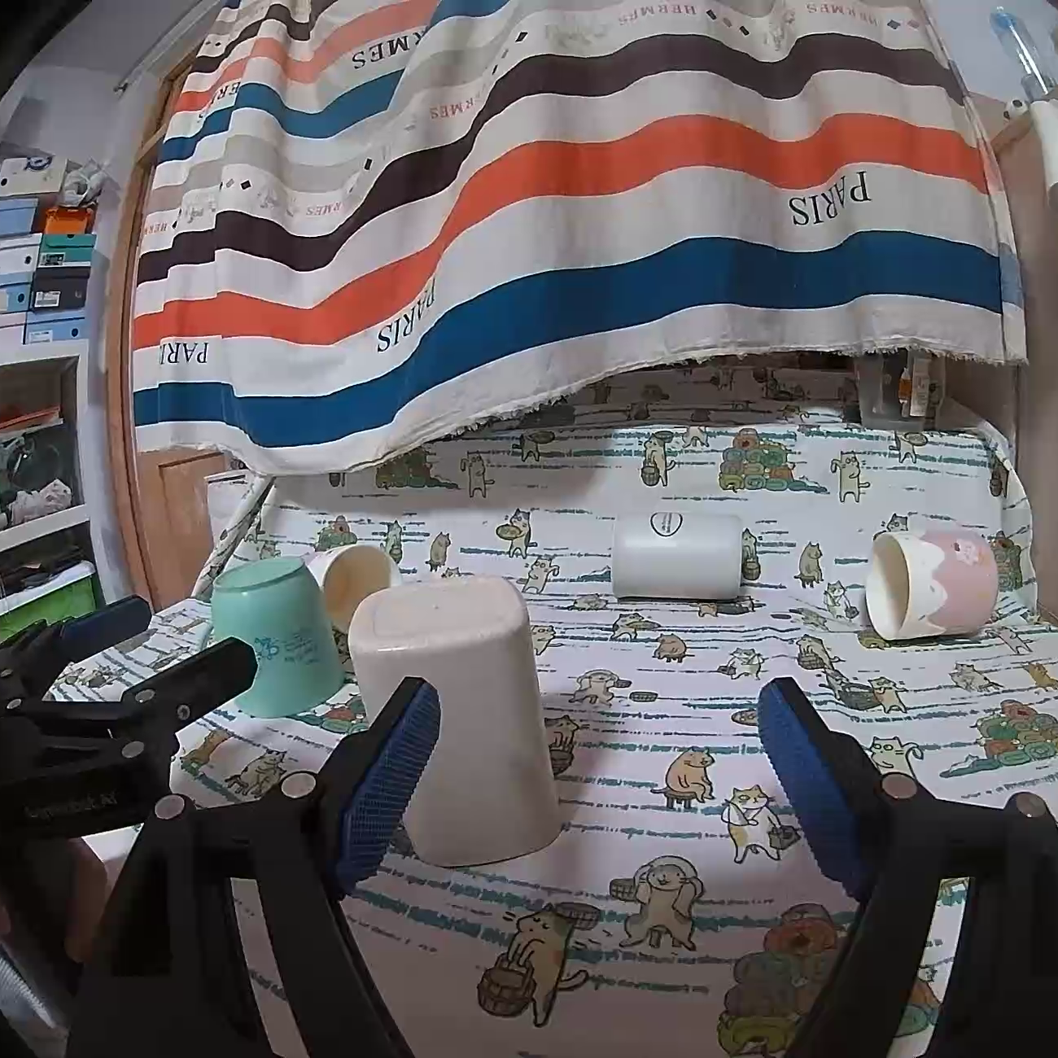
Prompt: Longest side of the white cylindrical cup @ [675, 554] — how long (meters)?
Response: About 0.111 m, I think.

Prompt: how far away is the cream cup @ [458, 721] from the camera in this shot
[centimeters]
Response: It's 15.4 cm away.

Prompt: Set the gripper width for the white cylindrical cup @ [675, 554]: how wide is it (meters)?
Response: Close to 0.077 m.

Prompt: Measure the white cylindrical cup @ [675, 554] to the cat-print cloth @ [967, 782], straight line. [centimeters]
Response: Just about 28.6 cm.

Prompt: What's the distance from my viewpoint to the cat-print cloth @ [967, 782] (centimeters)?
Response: About 17.9 cm from the camera.

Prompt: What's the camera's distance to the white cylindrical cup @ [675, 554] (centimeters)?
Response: 41.3 cm, roughly.

